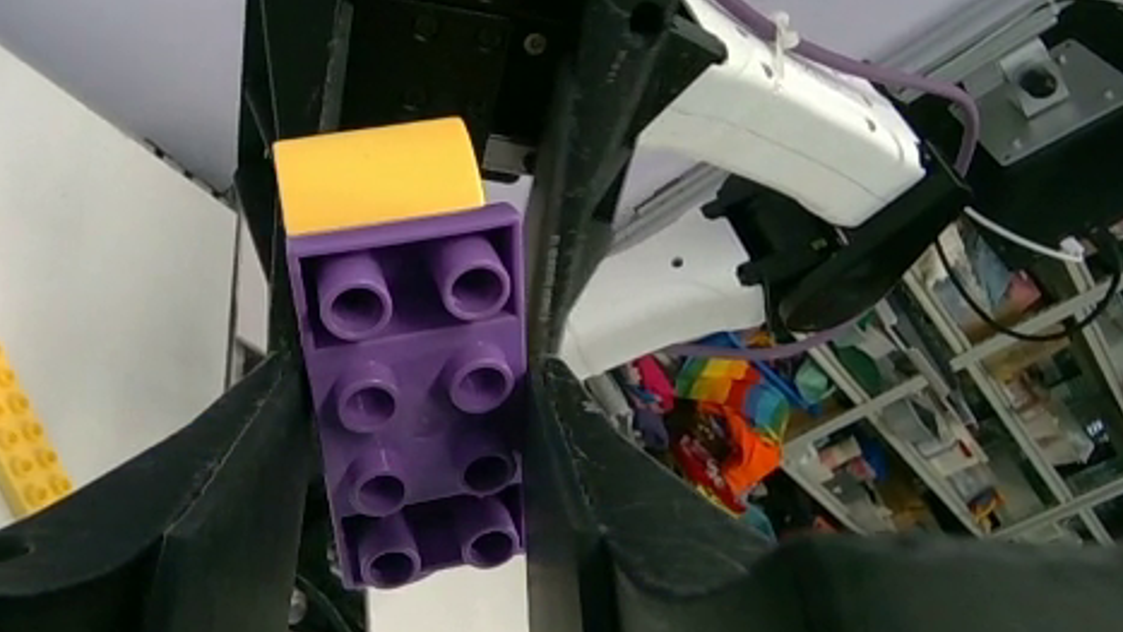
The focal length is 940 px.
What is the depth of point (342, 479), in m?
0.14
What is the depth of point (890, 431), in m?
3.37
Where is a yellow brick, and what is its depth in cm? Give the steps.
Position in the image: (378, 181)
Edge pixels: (280, 189), (475, 162)
Size in the image = sqrt((475 - 280)**2 + (189 - 162)**2) = 197 px
Physical size ~ 3.0 cm
Depth = focal length * physical size / size in the image = 940 * 3.0 / 197 = 14.3 cm
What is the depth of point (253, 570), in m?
0.10
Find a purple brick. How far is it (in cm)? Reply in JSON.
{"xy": [417, 424], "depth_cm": 13.4}
